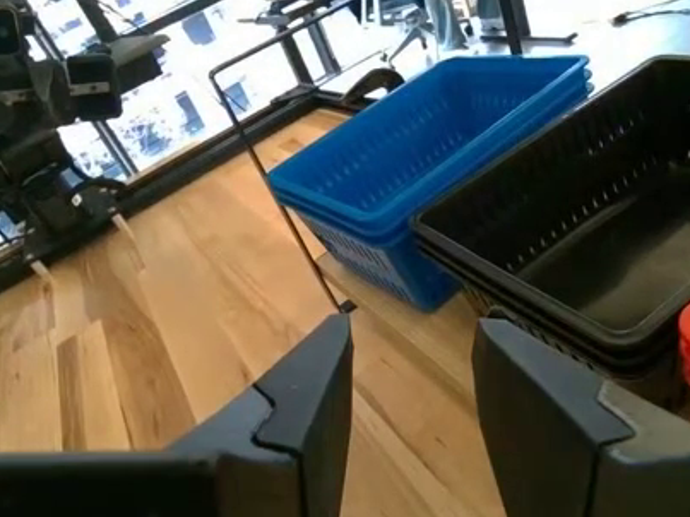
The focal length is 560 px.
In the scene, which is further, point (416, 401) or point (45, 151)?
point (45, 151)

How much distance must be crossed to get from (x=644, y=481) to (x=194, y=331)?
0.409 meters

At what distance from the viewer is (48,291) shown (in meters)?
0.616

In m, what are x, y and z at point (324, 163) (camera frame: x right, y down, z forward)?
(-0.012, -0.058, 0.339)

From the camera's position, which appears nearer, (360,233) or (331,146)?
(360,233)

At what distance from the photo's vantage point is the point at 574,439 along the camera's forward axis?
65 millimetres

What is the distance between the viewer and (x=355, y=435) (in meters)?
0.295

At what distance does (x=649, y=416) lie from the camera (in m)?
0.065

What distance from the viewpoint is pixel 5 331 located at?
580mm

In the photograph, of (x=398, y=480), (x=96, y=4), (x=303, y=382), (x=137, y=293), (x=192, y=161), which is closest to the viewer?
(x=303, y=382)

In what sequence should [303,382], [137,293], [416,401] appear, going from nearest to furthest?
[303,382]
[416,401]
[137,293]

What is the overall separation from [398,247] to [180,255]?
1.202ft

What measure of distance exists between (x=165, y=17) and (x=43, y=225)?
3203 millimetres

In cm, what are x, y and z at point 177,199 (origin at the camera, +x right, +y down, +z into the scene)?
(-20.6, -7.3, 68.9)

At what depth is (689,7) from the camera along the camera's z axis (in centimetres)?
281.8

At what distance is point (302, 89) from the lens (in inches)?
33.12

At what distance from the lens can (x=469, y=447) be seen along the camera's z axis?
10.34 inches

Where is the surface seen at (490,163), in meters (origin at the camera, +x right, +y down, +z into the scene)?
(0.062, -0.040, 0.232)

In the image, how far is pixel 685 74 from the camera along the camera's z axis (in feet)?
0.816

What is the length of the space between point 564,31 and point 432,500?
3515 millimetres

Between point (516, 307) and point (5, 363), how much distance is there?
0.509 metres

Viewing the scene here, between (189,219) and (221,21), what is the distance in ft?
10.949
